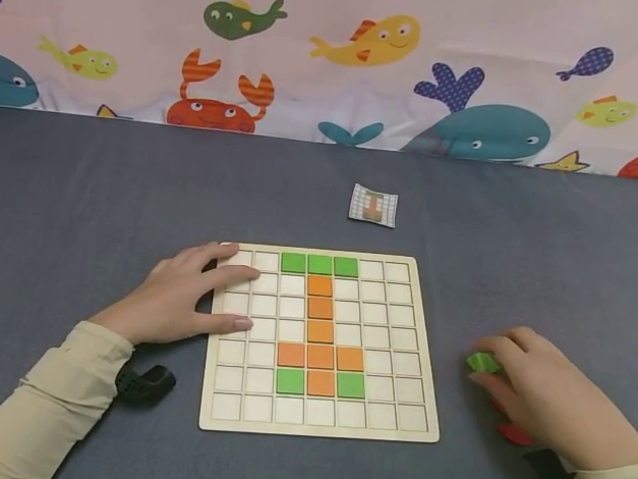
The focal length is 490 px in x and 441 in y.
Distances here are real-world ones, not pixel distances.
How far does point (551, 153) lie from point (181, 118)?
0.48m

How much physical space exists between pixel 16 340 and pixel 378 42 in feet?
1.65

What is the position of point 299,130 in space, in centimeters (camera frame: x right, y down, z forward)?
(-2.6, -15.5, 65.8)

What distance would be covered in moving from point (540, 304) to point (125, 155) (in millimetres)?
523

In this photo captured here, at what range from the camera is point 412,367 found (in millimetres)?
488

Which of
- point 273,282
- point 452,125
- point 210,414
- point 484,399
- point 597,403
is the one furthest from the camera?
point 452,125

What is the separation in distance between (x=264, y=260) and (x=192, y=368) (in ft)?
0.50

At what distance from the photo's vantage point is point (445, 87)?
1.994ft

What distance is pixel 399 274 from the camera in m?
0.55

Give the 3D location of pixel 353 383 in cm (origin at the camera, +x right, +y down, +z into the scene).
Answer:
(3.3, 15.3, 46.7)

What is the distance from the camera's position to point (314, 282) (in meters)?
0.53

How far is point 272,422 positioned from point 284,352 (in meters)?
0.07

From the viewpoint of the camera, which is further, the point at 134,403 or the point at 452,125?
the point at 452,125

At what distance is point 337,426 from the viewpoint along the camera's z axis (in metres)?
0.44

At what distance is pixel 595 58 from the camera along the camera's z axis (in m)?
0.56

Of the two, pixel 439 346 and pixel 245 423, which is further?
pixel 439 346

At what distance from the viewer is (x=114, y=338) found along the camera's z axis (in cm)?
38.2

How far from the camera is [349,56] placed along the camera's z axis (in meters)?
0.57

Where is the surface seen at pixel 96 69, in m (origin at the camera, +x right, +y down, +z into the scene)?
(-0.258, -0.217, 0.572)

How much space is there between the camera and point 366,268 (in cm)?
55.1

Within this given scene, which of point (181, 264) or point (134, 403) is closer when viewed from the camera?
point (134, 403)

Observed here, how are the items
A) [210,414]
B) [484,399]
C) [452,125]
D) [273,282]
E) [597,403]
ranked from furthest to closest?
[452,125] > [273,282] > [484,399] > [210,414] > [597,403]

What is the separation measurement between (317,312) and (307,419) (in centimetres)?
12.1
